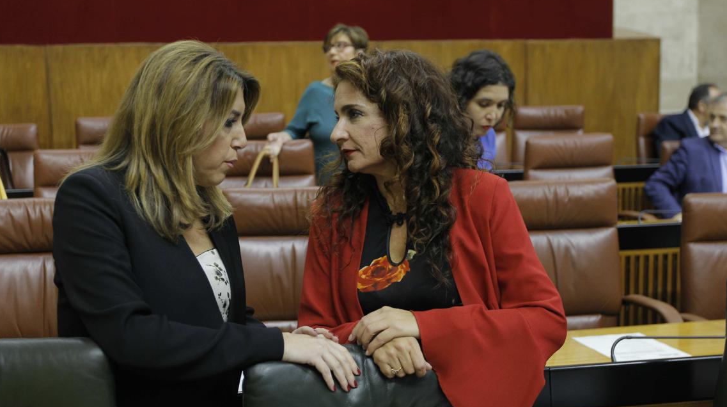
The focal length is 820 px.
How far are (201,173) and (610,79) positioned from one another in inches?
269

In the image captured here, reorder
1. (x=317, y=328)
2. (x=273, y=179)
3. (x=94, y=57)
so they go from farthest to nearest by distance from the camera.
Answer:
1. (x=94, y=57)
2. (x=273, y=179)
3. (x=317, y=328)

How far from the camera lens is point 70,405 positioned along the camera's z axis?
3.58 feet

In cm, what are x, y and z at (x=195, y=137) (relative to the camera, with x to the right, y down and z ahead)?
(-27, -11, 132)

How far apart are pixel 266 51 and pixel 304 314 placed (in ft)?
18.5

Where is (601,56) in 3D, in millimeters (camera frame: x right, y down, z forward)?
(2195, -1355, 7578)

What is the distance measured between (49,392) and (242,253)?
1.30 metres

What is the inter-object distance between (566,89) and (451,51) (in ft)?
3.94

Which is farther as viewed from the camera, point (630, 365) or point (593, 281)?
point (593, 281)

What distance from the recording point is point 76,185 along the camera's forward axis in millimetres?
1238

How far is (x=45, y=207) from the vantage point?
89.0 inches

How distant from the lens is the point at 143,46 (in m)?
6.79

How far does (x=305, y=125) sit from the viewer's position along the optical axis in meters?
3.97

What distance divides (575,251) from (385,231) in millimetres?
1171

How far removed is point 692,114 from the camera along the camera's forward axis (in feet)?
19.9

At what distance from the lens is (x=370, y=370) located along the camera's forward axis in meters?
1.23

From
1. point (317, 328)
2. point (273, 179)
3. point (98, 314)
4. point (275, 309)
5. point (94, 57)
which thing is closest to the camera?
point (98, 314)

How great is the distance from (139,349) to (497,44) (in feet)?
21.6

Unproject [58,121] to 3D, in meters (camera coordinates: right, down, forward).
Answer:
(-2.60, -0.70, 6.91)

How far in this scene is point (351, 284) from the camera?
1540 mm

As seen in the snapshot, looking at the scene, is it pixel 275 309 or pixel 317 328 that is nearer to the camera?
pixel 317 328

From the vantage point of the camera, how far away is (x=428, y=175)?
60.0 inches

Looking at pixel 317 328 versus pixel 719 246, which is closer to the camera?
pixel 317 328
